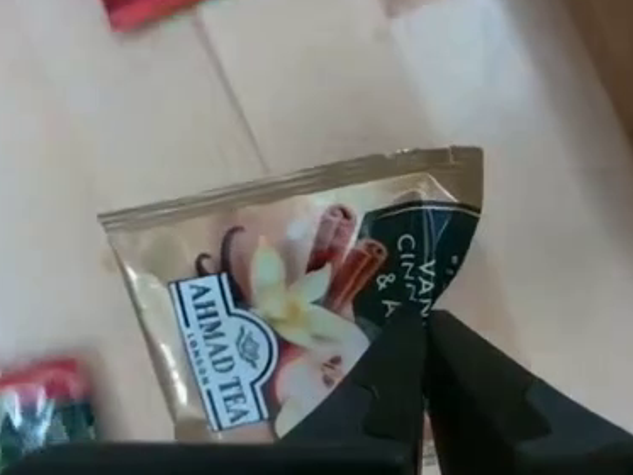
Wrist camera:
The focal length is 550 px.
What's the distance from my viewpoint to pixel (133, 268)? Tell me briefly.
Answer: Measured from the camera, pixel (133, 268) is 11 centimetres away.
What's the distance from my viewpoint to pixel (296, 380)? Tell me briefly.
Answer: Measured from the camera, pixel (296, 380) is 11 centimetres away.
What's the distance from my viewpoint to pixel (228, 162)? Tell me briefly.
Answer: Measured from the camera, pixel (228, 162) is 14 centimetres away.
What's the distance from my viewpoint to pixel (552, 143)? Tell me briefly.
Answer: Measured from the camera, pixel (552, 143) is 13 centimetres away.
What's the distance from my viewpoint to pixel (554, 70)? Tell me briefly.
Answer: Measured from the camera, pixel (554, 70) is 13 centimetres away.
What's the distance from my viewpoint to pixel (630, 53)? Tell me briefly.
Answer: Measured from the camera, pixel (630, 53) is 12 centimetres away.
